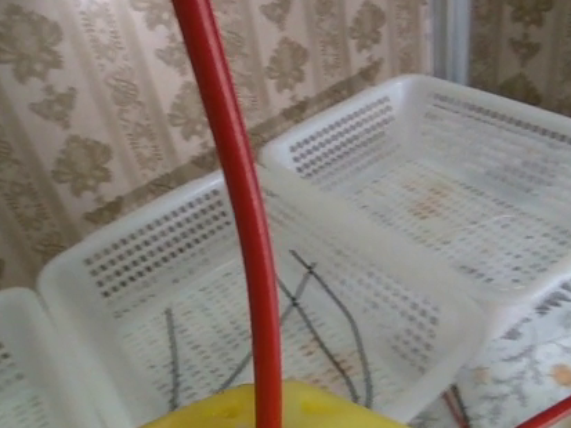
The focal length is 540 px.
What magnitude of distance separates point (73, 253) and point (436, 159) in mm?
465

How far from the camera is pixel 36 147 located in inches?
20.70

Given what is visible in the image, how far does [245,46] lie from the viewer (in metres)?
0.63

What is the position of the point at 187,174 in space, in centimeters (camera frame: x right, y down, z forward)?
(-12.0, -4.8, 65.2)

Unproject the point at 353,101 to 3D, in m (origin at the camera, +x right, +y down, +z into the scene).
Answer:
(0.085, -0.143, 0.687)

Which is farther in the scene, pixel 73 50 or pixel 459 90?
pixel 459 90

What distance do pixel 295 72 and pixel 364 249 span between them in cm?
30.4

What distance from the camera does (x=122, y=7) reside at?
52.5 centimetres

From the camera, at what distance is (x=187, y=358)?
1.747 ft

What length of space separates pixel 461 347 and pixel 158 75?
0.41 metres

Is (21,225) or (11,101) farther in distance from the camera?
(21,225)

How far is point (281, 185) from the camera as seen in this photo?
1.864ft

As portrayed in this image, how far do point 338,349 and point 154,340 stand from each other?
0.19 m

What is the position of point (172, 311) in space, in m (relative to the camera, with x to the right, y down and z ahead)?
(-0.125, 0.107, 0.586)

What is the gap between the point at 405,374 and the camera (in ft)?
1.56

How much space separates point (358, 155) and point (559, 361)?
0.34 metres

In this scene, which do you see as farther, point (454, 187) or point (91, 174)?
point (454, 187)

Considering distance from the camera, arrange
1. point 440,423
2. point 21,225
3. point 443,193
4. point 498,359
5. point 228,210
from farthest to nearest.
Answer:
point 443,193 > point 228,210 > point 21,225 > point 498,359 > point 440,423

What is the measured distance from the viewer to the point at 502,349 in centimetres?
49.2

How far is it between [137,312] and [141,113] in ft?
0.71

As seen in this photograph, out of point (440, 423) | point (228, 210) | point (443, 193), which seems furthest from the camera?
point (443, 193)

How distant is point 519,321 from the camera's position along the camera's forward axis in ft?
1.64

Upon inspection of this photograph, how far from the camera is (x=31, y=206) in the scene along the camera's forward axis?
54.6 centimetres
